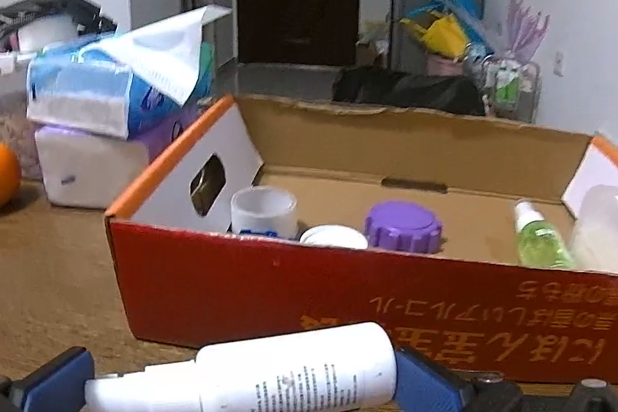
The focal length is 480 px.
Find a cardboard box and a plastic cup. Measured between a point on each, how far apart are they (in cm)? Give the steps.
Cardboard box: at (198, 285), depth ≈ 21.4 cm
Plastic cup: at (265, 213), depth ≈ 34.0 cm
Difference in the image plane ≈ 5.2 cm
Depth difference = 34.0 − 21.4 = 12.6 cm
Total distance = √(difference in the image plane² + depth difference²) = √(5.2² + 12.6²) = 13.6 cm
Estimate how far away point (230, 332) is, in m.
0.226
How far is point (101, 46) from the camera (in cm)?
32.5
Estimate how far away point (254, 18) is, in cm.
434.8
